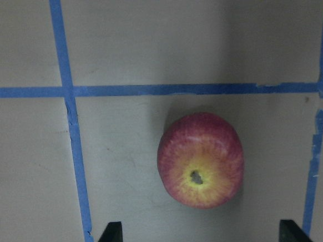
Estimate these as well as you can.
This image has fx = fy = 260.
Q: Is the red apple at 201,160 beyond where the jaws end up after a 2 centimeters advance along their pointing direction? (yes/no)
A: Yes
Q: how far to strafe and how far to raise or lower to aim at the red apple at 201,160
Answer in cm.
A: 0.4 centimeters right, 3.4 centimeters up
